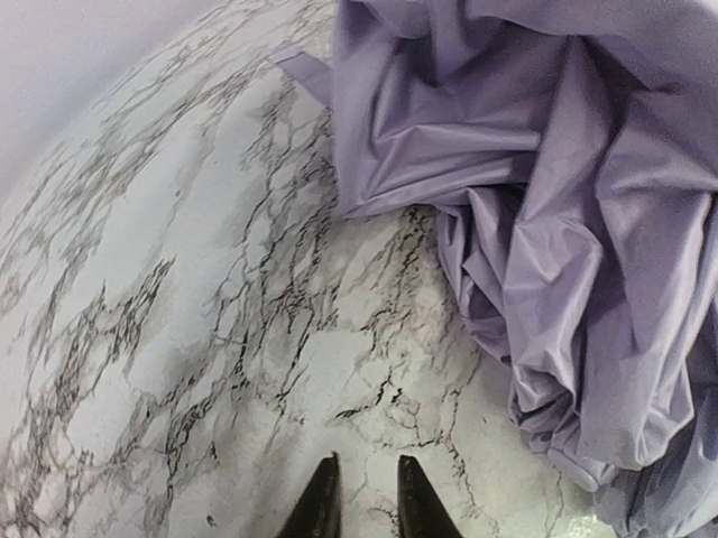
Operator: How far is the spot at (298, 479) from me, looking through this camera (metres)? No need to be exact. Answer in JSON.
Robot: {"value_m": 0.14}
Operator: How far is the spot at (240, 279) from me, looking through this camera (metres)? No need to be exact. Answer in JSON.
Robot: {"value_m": 0.19}
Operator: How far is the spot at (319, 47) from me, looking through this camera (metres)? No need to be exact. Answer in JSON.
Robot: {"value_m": 0.31}
